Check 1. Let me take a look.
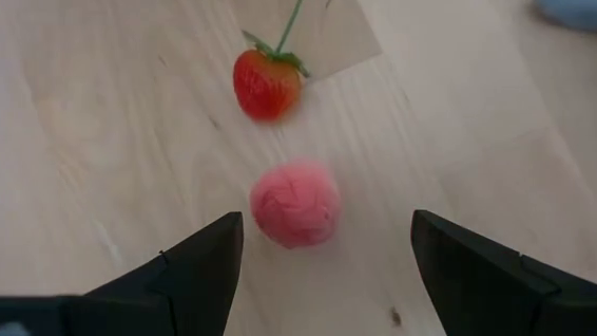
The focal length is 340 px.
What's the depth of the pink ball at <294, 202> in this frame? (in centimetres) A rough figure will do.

10 cm

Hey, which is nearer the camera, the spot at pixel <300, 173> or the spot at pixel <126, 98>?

the spot at pixel <300, 173>

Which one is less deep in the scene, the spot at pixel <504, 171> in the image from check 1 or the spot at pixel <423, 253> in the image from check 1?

the spot at pixel <423, 253> in the image from check 1

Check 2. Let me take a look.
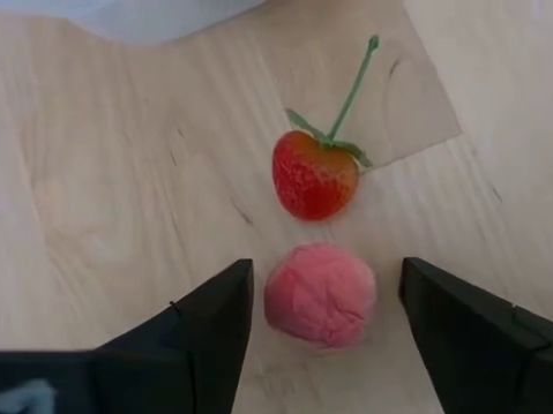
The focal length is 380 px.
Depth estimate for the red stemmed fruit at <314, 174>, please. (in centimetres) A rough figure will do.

10 cm

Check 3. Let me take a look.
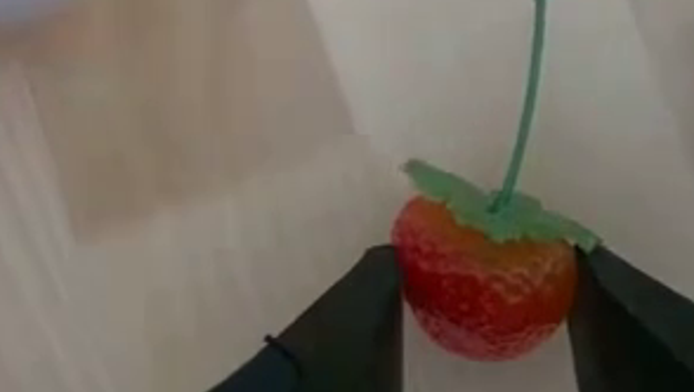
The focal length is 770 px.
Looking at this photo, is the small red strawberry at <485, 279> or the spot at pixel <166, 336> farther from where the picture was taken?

the spot at pixel <166, 336>

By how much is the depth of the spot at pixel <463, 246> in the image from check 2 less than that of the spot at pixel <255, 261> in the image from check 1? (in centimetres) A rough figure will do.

2 cm

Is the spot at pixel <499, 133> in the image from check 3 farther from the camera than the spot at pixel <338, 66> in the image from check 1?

no

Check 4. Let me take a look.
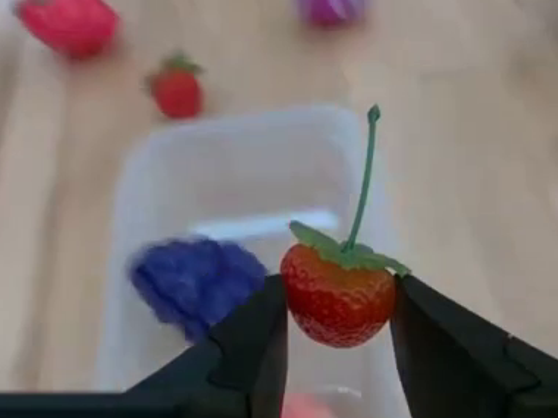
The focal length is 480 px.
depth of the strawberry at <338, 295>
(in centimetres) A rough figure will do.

9 cm

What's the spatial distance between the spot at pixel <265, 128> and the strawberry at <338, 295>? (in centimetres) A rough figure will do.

16 cm

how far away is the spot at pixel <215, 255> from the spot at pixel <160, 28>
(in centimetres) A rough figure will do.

23 cm

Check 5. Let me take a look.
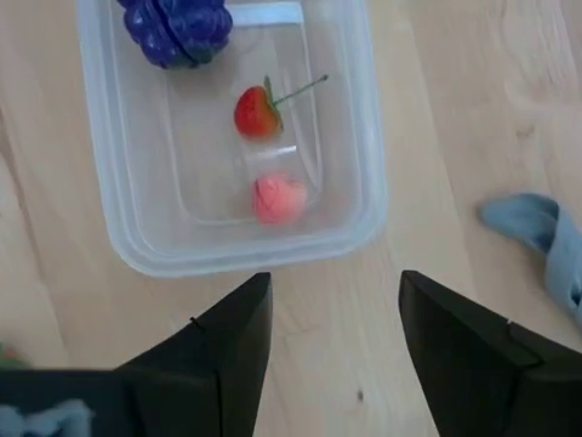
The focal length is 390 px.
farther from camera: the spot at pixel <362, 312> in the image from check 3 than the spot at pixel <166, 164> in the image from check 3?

no

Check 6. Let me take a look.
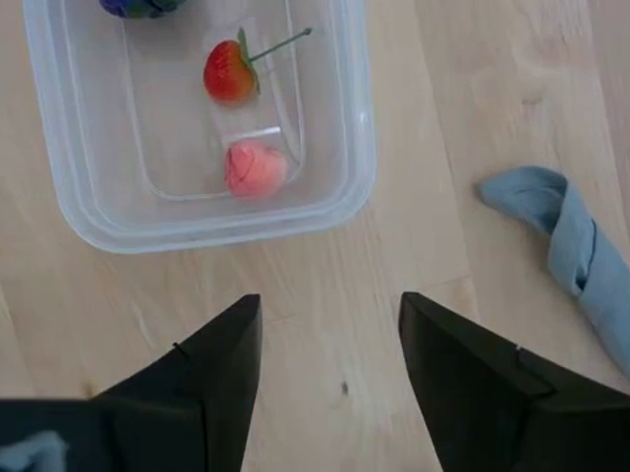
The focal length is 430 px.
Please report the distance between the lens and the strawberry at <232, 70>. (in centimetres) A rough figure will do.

19 cm

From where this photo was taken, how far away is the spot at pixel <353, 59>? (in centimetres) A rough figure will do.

21 cm

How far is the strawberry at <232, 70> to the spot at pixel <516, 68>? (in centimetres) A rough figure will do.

15 cm

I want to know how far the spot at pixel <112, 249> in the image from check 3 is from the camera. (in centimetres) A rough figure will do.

11 cm

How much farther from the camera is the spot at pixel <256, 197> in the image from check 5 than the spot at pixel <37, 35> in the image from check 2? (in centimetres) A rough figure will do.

7 cm

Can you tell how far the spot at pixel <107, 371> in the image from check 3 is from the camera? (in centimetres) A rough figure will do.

12 cm

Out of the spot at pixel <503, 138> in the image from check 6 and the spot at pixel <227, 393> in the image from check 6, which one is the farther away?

the spot at pixel <503, 138> in the image from check 6

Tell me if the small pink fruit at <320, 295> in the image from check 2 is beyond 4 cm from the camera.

yes

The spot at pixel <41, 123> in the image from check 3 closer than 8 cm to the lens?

no

